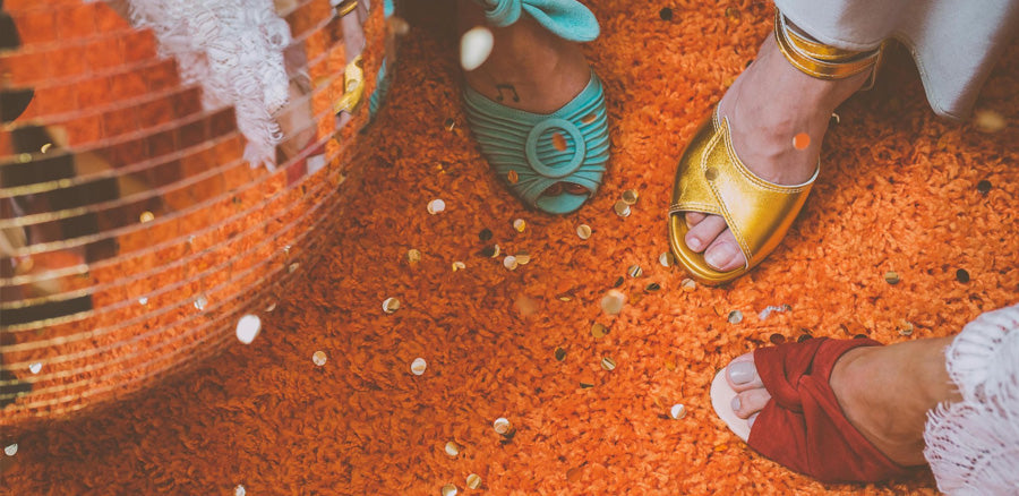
Q: Give your best guess for how wide the red knotted sandal at (806,415) is. Give it in m.
A: 0.11
Q: i need the depth for the red knotted sandal at (806,415)
Give it in m.
A: 0.67
